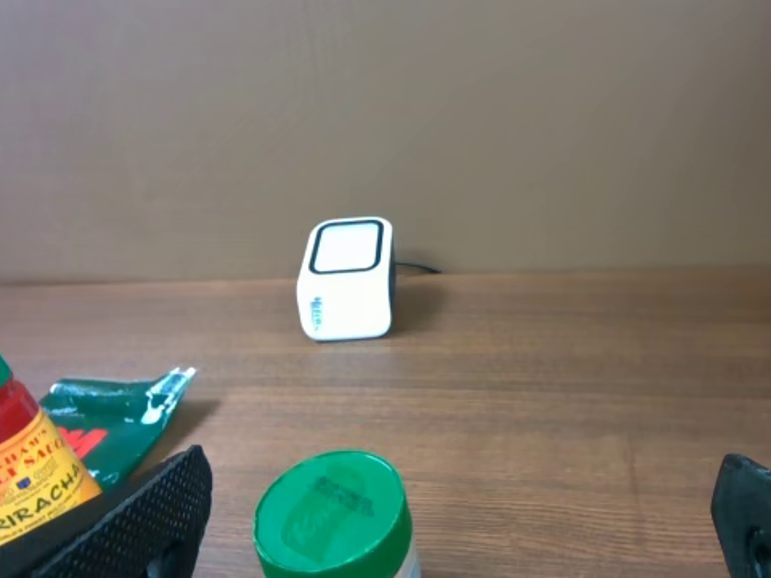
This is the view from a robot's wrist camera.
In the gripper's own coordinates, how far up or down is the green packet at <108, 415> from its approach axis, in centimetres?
Down 18.5 centimetres.
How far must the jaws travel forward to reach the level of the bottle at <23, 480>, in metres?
Around 0.097 metres.
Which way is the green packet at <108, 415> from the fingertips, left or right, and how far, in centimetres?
Left 27.6 centimetres.
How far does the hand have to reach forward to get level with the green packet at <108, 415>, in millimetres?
Around 248 millimetres.
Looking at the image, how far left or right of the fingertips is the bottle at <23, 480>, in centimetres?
Left 19.3 centimetres.
